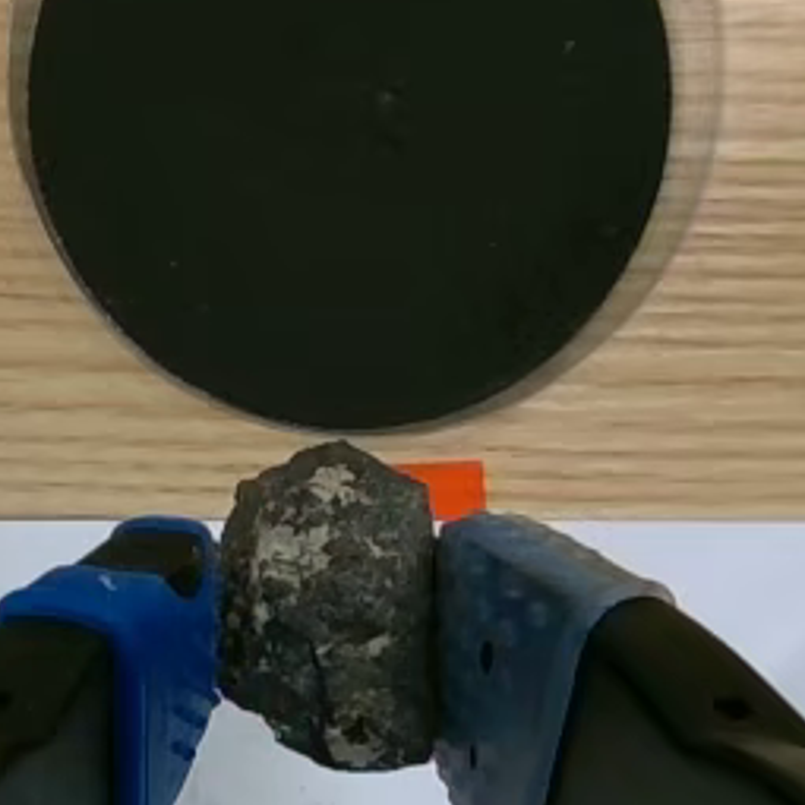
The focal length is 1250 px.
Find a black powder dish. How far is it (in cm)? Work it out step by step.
Pixel: (355, 102)
Opposite edges: (23, 145), (671, 88)
Size in pixels = sqrt((671 - 23)^2 + (145 - 88)^2) = 651 px
True size ≈ 8.5 cm
Depth = focal length * true size / size in pixels = 1250 * 8.5 / 651 = 16.3 cm
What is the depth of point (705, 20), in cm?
16.4
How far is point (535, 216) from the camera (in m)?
0.164
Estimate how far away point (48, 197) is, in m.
0.162
